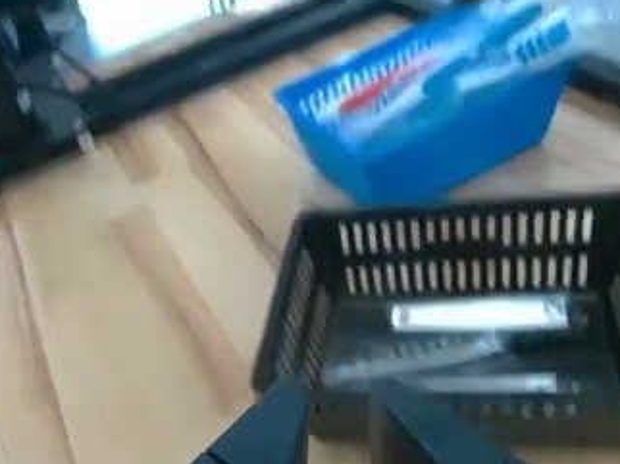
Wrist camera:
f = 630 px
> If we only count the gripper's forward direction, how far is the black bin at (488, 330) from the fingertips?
16.4 cm.
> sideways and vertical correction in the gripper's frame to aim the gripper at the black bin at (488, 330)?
Right by 7.9 cm, down by 5.9 cm.
